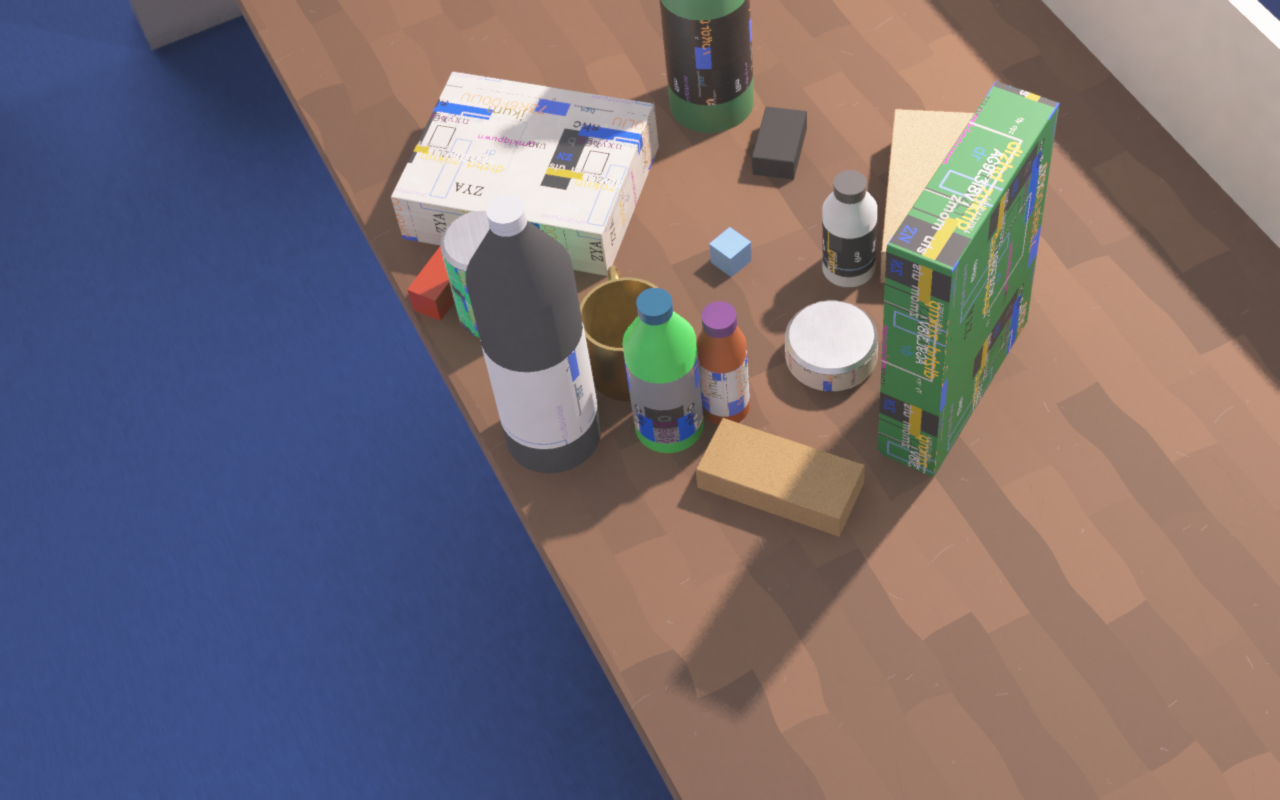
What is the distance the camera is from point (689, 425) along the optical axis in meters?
1.626

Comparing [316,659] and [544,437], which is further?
[316,659]

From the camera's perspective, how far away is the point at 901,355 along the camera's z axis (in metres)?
1.496

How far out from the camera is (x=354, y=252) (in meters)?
3.054

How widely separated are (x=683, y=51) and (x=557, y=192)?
190 mm

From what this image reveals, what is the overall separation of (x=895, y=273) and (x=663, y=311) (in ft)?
0.672

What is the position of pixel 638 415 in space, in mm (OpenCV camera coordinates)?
(-1, 14, 1622)

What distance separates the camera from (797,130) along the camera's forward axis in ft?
6.000

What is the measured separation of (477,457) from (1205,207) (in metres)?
1.330

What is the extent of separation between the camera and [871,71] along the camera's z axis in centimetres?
190.5

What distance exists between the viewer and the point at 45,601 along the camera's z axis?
2.708 m

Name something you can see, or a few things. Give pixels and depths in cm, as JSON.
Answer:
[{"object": "box", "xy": [780, 476], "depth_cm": 158.9}]

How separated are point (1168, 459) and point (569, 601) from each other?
1.769 feet

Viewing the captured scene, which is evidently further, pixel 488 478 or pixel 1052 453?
pixel 488 478

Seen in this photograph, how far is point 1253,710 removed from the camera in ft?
4.791

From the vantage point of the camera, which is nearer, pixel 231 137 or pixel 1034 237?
pixel 1034 237

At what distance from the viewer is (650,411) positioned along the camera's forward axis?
160.1cm

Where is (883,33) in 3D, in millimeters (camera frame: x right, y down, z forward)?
(258, -389, 1935)
